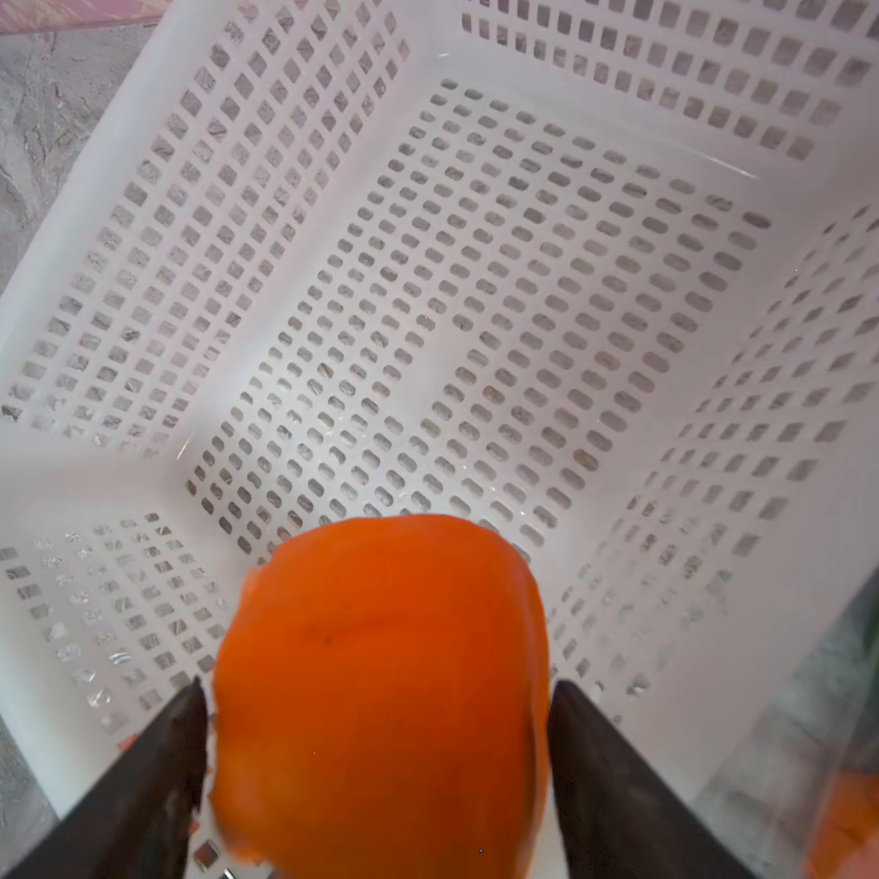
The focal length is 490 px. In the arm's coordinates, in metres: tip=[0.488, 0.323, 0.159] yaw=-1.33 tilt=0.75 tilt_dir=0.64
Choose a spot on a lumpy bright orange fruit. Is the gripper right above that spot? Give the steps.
Lumpy bright orange fruit: at (381, 679)
Going straight down, the gripper lands at: (372, 712)
Offset right in the picture ~ 0.008 m
Offset up in the picture ~ 0.010 m
Picture right, in the arm's axes = (cos(yaw), sin(yaw)) = (cos(-1.33), sin(-1.33)) = (0.238, -0.971)
Picture up, in the arm's axes = (-sin(yaw), cos(yaw)) = (0.971, 0.238)
Move = offset right * picture right + offset up * picture up = 0.008 * (0.238, -0.971) + 0.010 * (0.971, 0.238) = (0.012, -0.005) m
Target = tip + move = (0.488, 0.323) + (0.012, -0.005) = (0.500, 0.318) m
Distance to move = sqrt(0.012**2 + (-0.005)**2) = 0.013 m
Lined up (within 0.02 m)? 0.013 < 0.02, so yes
